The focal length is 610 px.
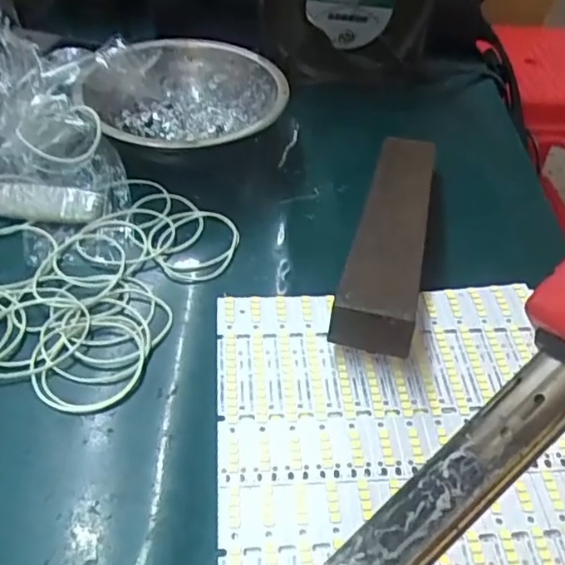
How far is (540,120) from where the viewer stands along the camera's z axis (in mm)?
956

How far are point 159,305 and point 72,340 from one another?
0.044 metres

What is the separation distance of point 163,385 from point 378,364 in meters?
0.095

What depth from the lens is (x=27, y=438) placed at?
24.7 cm

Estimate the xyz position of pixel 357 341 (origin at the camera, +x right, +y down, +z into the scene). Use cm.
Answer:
(2.9, 2.3, 23.5)

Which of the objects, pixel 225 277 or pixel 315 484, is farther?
pixel 225 277

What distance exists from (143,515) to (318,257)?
15.9 centimetres

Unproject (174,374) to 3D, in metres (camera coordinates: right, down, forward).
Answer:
(-0.048, 0.041, 0.269)

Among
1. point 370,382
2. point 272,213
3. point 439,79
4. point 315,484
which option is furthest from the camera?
point 439,79

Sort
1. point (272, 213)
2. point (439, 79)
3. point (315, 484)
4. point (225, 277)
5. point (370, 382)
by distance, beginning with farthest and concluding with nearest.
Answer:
point (439, 79)
point (272, 213)
point (225, 277)
point (370, 382)
point (315, 484)

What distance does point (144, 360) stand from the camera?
27.4 cm

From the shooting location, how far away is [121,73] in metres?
0.368

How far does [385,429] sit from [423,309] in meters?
0.063

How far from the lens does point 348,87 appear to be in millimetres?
448

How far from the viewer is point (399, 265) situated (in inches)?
10.31

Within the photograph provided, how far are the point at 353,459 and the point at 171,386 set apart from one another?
0.091 meters

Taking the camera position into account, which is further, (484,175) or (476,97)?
(476,97)

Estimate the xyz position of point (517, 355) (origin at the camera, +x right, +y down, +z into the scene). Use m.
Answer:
(0.097, 0.030, 0.250)

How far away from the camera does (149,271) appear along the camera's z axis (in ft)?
1.031

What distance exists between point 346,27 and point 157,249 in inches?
8.48

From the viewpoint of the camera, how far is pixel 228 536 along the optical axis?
0.194 m

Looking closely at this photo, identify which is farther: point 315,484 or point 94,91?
point 94,91

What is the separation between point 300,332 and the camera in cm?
25.3
